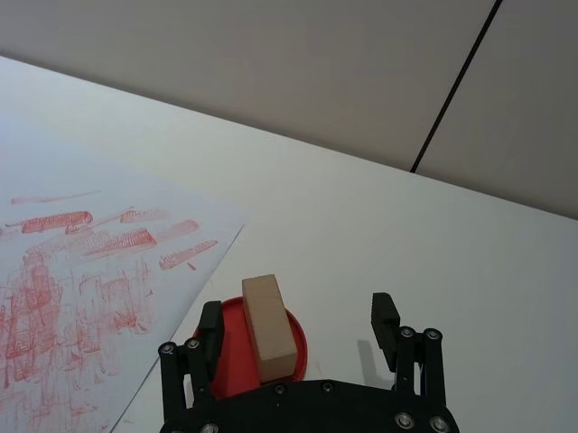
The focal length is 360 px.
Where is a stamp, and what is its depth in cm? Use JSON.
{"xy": [267, 326], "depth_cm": 17.0}
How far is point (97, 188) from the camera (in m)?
0.28
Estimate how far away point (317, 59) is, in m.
0.30
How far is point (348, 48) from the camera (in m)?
0.28
